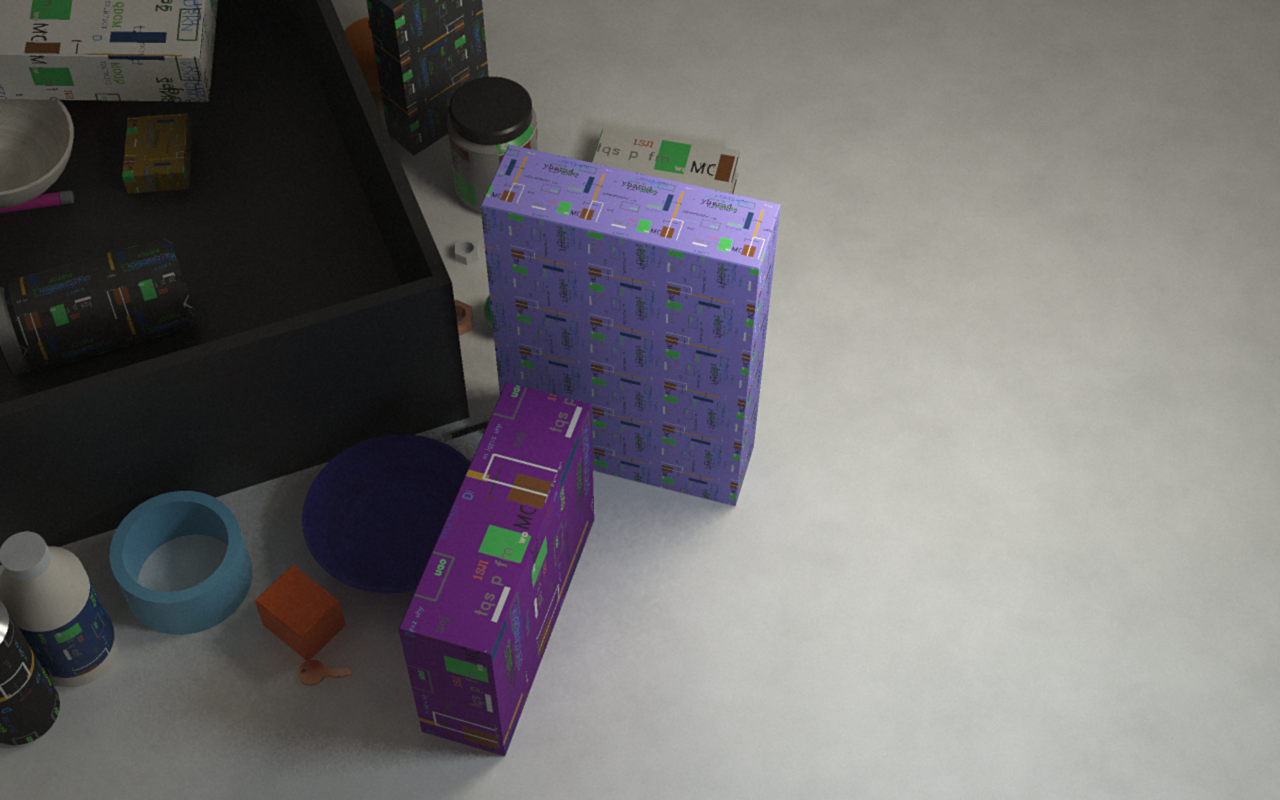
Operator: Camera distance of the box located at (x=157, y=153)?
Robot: 5 ft
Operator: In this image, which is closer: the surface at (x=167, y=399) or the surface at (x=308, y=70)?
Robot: the surface at (x=167, y=399)
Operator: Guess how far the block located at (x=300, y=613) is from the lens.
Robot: 4 ft
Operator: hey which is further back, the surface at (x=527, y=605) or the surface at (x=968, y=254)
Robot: the surface at (x=968, y=254)
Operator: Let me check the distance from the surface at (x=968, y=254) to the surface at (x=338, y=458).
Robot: 2 ft
